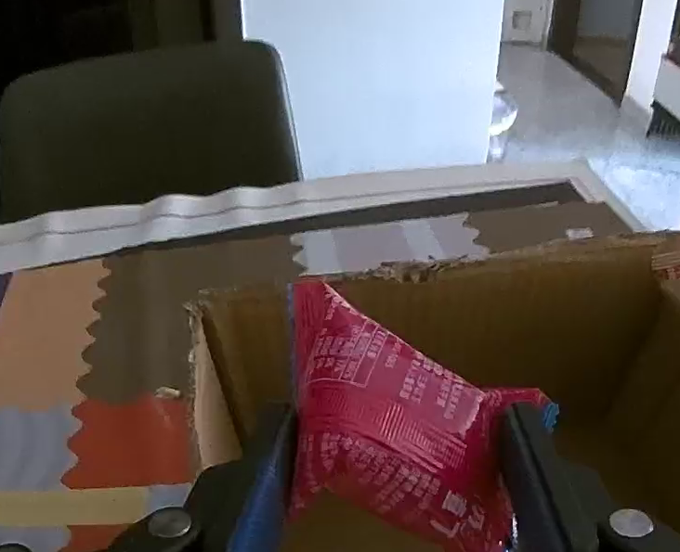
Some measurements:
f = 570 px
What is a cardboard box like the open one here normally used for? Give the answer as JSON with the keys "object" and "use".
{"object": "cardboard box", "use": "storing or carrying things"}
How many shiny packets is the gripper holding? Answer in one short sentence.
The gripper is holding one packet.
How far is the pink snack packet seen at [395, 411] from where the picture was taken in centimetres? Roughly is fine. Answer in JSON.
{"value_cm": 10}
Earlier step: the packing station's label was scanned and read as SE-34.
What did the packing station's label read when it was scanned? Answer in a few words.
It read SE-34.
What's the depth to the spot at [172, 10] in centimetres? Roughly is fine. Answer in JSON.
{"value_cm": 130}
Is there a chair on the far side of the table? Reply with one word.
Yes
